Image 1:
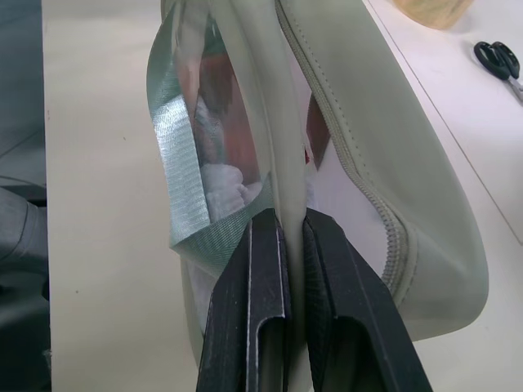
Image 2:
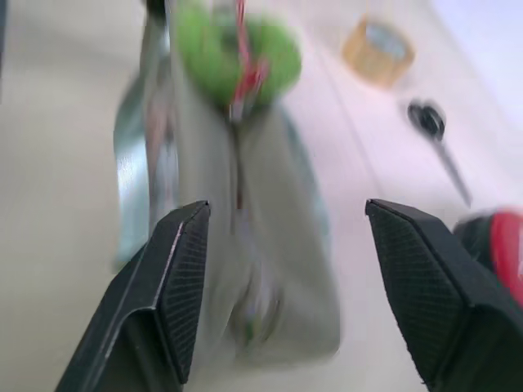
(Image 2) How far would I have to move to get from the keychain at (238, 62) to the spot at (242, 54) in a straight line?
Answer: 0.6 cm
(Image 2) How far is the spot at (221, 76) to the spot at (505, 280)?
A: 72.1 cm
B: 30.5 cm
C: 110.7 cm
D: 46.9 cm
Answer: B
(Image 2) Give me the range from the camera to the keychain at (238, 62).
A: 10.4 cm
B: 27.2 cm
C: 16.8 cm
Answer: C
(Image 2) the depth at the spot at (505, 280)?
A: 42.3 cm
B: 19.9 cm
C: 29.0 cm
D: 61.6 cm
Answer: C
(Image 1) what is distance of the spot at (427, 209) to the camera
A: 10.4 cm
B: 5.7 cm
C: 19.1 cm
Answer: A
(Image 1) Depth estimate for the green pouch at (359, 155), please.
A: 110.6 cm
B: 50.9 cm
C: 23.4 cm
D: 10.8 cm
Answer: D
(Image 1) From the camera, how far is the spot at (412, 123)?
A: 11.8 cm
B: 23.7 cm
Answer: A
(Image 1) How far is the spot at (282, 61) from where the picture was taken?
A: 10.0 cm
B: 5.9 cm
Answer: A
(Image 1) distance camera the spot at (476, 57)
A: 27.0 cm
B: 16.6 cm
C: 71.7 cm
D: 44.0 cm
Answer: D
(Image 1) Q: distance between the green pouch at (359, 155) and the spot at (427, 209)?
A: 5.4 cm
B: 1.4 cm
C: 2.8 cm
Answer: C
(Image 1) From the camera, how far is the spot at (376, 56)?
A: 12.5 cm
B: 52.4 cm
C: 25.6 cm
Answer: A
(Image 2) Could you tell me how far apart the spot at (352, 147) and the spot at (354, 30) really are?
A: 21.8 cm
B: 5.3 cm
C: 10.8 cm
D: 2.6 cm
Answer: A
